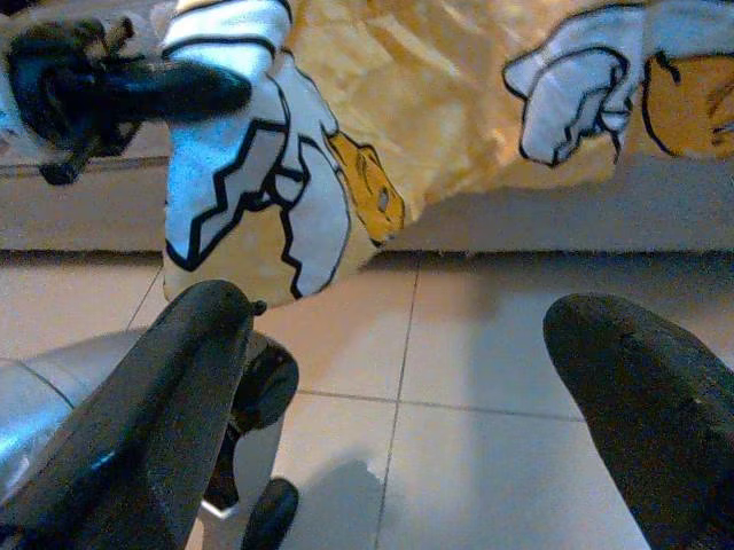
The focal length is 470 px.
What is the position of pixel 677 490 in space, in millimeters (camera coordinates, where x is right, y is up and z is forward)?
(45, -31, 67)

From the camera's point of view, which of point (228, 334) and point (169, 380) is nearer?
point (169, 380)

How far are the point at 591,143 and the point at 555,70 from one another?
8.5 centimetres

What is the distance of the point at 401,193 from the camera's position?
48.7 cm

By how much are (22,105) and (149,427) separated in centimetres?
22.3

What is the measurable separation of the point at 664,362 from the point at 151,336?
0.08 m

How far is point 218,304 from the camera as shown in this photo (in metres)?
0.09

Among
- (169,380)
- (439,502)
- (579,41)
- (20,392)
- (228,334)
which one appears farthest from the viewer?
(439,502)

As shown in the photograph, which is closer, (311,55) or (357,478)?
(311,55)

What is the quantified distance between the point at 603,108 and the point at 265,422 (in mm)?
454

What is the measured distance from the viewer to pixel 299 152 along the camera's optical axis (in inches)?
11.27

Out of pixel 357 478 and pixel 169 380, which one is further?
pixel 357 478

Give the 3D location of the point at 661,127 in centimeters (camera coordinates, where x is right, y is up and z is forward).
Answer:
(30.7, 15.0, 48.2)

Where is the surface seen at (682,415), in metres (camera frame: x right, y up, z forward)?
(0.044, -0.020, 0.064)

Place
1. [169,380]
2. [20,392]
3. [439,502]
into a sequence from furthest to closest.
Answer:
[439,502], [20,392], [169,380]

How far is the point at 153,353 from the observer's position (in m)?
0.07

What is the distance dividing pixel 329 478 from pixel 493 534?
22.5cm

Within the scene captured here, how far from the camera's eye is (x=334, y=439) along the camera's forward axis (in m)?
0.69

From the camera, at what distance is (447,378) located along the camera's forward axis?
2.328ft

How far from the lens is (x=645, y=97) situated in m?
0.46

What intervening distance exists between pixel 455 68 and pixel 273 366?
35.3cm

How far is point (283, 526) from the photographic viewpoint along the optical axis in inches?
23.55

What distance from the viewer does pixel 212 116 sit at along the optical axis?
237mm
